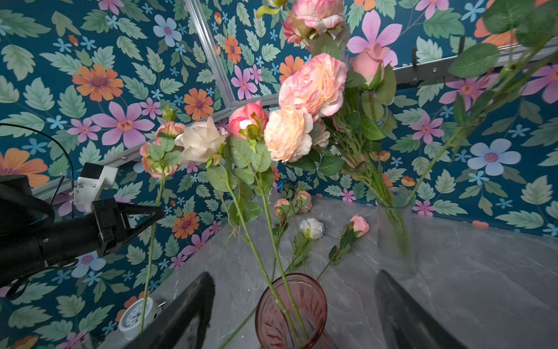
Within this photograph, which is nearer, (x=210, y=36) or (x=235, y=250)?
(x=235, y=250)

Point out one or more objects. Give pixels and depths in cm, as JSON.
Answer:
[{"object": "vase", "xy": [291, 308], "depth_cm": 28.7}]

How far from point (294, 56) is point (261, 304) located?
602mm

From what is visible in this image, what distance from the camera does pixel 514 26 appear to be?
0.19m

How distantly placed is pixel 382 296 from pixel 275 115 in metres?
0.20

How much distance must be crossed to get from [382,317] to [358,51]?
0.54 m

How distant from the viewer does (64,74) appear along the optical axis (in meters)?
0.50

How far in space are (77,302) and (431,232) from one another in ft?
3.33

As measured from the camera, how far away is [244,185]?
0.32m

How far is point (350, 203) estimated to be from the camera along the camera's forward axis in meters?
0.73

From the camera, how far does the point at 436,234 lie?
0.54 metres

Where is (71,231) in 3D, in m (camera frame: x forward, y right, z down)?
(0.291, -0.322, 0.085)

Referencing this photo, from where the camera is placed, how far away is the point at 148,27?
2.064 ft

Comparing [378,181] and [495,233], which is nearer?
[378,181]

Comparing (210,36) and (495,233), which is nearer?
(495,233)

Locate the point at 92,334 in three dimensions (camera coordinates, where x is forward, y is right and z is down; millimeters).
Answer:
(580, -580, 453)

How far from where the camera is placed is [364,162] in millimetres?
306

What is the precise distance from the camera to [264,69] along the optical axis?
27.14 inches
